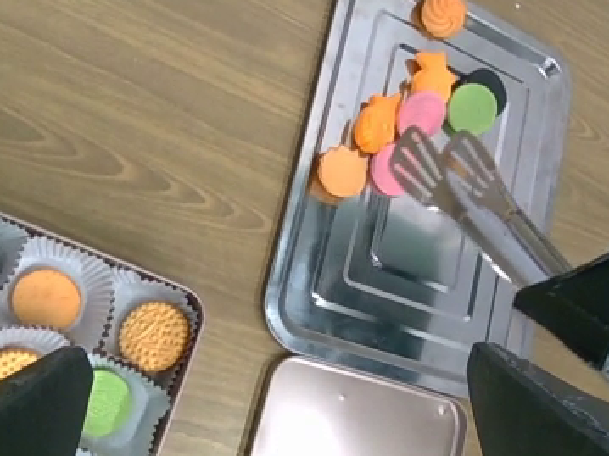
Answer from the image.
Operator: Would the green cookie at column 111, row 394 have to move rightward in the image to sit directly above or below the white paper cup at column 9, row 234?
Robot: No.
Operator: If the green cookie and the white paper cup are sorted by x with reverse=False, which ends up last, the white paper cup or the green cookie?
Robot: The green cookie.
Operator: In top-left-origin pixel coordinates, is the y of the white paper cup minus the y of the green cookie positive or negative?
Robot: Negative.
